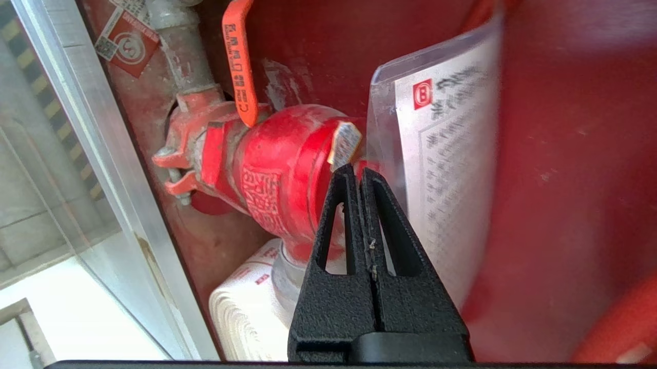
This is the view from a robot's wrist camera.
* **nearer to lens (the point at (170, 174) / the red hydrant valve seen at (276, 168)):** the red hydrant valve seen at (276, 168)
* **the inspection card seen at (452, 154) depth:** 16.1 centimeters
* **more remote of the point at (579, 151) and the point at (509, 182):** the point at (509, 182)
* **the point at (220, 239) minus the point at (224, 89) depth:** 5.6 centimeters
